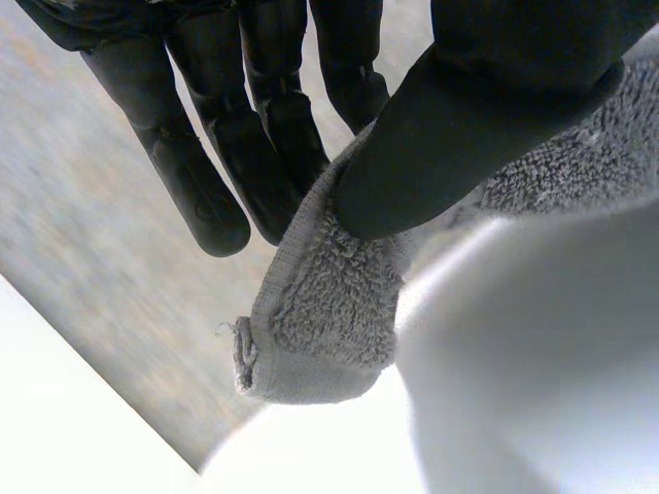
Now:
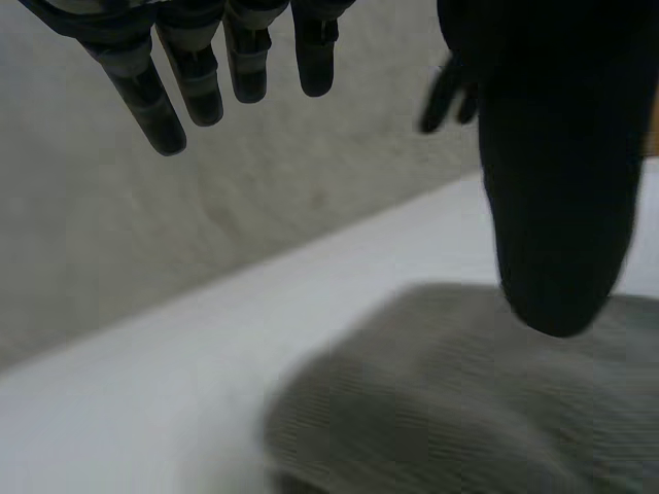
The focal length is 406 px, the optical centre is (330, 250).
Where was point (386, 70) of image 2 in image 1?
out of view
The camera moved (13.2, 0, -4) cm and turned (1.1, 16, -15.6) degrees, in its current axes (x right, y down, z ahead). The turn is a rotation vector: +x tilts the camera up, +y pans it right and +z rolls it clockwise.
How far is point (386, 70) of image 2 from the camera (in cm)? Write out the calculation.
In image 1: out of view, so can't triangulate
Estimated depth ~ 74.1 cm
